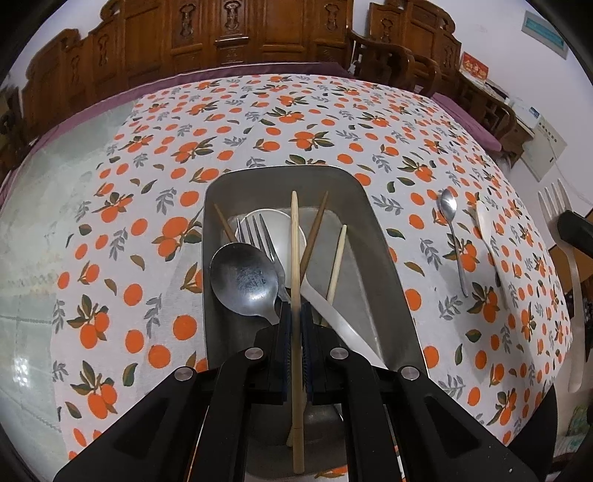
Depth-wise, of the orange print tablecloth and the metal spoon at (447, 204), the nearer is the orange print tablecloth.
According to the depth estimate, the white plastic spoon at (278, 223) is 0.181 meters from the camera.
